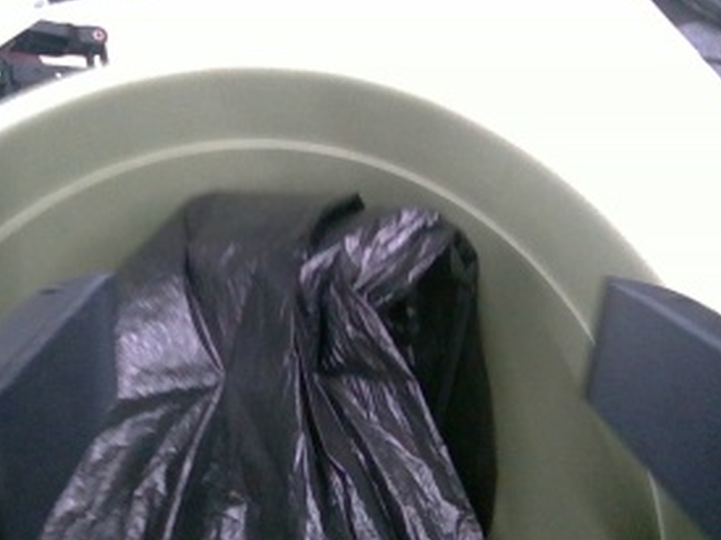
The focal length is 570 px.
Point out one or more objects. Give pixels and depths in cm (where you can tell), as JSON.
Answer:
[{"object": "pot wall", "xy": [135, 166], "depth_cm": 16.4}, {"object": "crumpled bag", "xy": [289, 402]}]

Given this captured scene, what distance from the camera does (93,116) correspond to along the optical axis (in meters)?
0.146

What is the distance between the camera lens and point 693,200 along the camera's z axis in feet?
1.296

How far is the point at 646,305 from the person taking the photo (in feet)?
0.279

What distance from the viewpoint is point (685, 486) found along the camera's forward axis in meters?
0.078

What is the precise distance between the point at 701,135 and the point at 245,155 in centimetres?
37.1

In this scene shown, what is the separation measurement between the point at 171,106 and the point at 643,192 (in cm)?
33.7

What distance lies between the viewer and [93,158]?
155 millimetres

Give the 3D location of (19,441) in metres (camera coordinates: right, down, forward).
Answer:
(-0.038, 0.019, 0.059)

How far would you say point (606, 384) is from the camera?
0.304ft

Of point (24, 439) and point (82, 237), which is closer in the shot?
point (24, 439)

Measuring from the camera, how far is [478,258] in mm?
178

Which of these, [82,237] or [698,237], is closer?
[82,237]

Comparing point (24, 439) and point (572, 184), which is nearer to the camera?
point (24, 439)

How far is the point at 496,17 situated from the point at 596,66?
0.084m

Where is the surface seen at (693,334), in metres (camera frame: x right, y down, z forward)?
(0.041, 0.008, 0.076)

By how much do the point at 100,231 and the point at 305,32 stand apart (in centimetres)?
30.8

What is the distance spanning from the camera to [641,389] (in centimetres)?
8.5
